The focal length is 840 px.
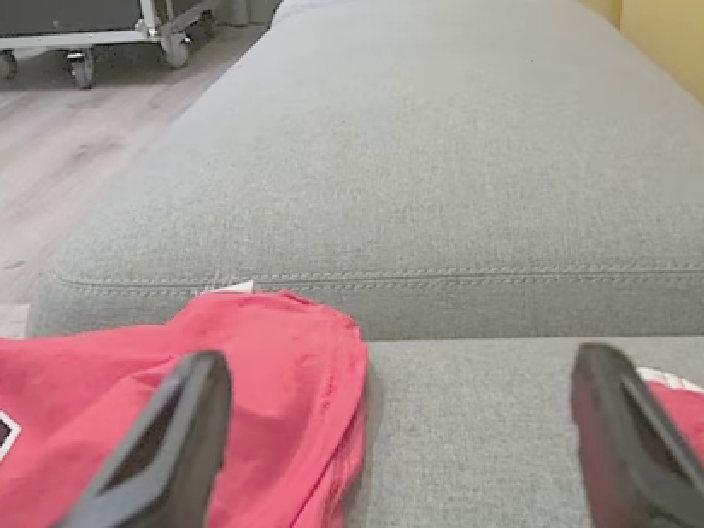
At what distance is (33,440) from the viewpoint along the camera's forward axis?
283 millimetres

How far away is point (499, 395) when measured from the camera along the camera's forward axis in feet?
1.062

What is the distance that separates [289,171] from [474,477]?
39.2cm

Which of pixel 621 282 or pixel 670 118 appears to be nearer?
pixel 621 282

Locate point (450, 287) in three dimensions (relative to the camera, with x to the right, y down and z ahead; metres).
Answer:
(0.061, 0.015, 0.522)

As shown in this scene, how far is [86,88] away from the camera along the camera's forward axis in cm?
259.5

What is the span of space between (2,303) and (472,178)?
0.932 metres

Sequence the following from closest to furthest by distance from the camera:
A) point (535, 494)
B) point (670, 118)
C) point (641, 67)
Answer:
1. point (535, 494)
2. point (670, 118)
3. point (641, 67)

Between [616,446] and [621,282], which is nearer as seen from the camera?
[616,446]

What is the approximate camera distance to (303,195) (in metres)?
0.591

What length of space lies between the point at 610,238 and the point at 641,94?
0.319 meters

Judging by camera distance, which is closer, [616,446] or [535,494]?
[616,446]

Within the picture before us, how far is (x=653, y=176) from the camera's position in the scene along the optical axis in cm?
59.2

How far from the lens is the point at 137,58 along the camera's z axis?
2933mm

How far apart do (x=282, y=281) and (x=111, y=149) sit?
1.587 m

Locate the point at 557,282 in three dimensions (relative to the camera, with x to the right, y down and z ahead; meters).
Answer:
(0.127, 0.012, 0.516)

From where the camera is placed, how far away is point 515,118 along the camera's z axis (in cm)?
69.9

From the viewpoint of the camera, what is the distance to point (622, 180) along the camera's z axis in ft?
1.914

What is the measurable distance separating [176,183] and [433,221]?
0.662 ft

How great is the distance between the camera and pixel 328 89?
2.659ft

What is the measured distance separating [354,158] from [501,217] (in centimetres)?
13.6

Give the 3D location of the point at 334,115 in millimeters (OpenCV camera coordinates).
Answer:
(-15, -126, 727)

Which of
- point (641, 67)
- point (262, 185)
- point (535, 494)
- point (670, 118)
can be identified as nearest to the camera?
point (535, 494)
